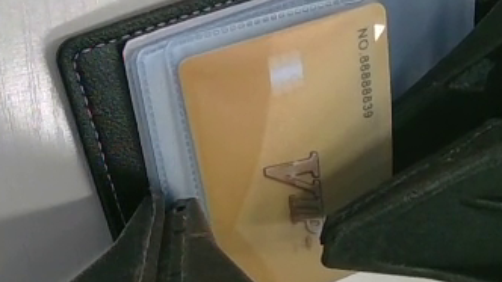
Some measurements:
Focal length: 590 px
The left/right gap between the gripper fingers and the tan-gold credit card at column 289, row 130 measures 3 centimetres to the right.
